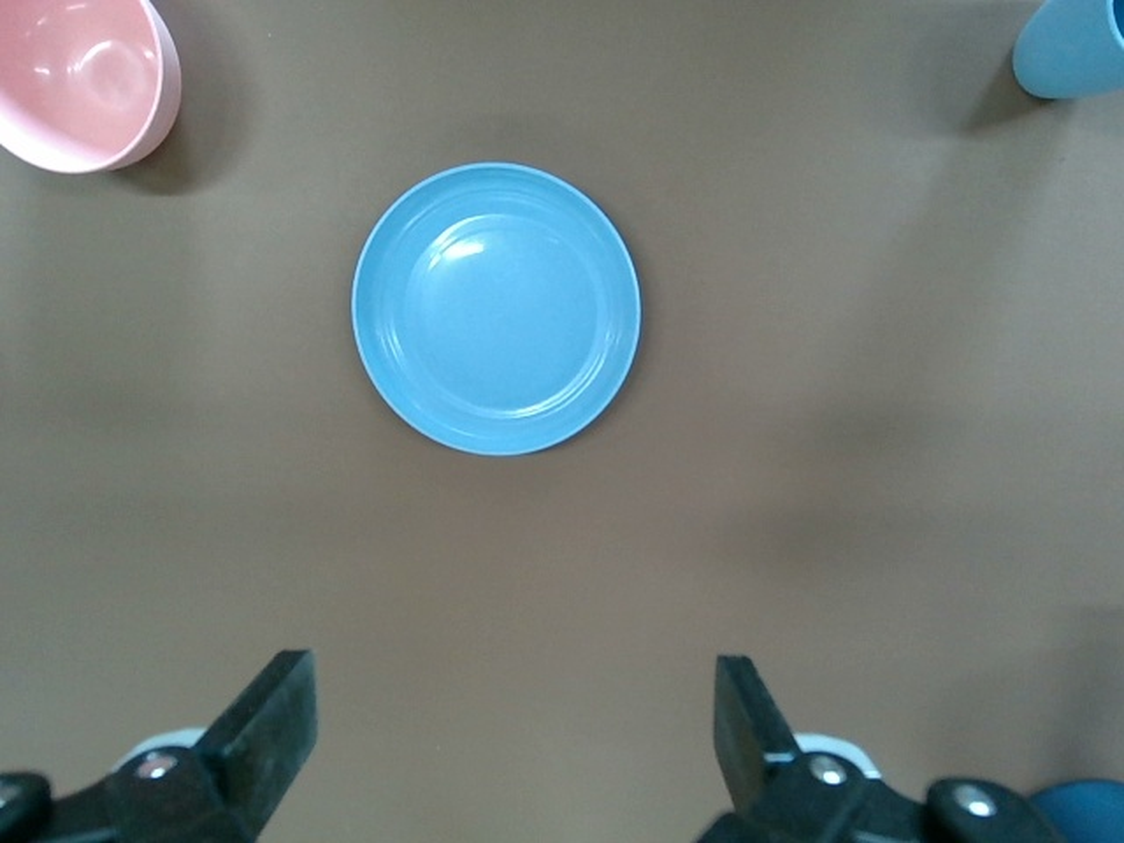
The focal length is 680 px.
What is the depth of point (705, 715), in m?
0.55
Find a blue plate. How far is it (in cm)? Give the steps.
Position in the image: (496, 311)
Edge pixels: (497, 162), (497, 455)
Apparent size = 455 − 162 = 293 px
True size ≈ 20.2 cm
Depth = focal length × true size ÷ apparent size = 680 × 20.2 ÷ 293 = 46.9 cm
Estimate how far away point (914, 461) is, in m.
0.49
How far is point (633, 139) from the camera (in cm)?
46.1
